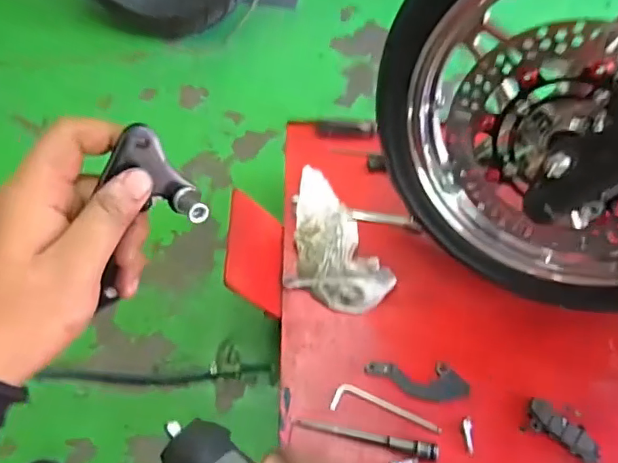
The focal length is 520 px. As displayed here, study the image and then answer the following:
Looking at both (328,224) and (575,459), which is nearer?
(575,459)

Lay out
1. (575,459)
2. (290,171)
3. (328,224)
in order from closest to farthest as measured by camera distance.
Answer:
(575,459) < (328,224) < (290,171)

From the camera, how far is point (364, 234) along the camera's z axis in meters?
0.794

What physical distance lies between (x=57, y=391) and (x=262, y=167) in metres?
0.549

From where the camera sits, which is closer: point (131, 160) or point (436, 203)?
point (131, 160)

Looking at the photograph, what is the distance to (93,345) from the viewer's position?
843 millimetres

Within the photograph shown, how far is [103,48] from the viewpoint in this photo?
1205mm

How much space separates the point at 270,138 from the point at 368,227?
42.1 centimetres

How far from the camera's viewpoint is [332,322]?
73.3cm

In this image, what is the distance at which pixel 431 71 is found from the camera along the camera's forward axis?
62.0cm

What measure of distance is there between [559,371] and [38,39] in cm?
120.9

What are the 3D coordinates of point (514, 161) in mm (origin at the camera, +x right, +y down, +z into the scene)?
(229, -78, 582)

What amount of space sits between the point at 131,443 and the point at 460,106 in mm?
643

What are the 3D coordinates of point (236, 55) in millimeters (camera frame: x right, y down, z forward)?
(-175, -427, 1266)

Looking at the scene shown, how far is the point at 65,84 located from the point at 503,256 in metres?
1.022

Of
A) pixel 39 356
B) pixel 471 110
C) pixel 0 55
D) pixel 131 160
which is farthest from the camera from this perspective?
pixel 0 55

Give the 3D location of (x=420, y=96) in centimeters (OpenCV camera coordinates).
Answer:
(13.6, -16.4, 63.7)

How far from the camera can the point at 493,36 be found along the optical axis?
0.577 meters

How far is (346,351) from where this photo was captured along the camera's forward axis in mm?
713

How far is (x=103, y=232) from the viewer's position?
0.836ft

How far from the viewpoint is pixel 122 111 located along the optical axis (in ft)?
3.793

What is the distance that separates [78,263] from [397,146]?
488mm

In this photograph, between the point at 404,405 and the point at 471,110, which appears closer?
the point at 471,110
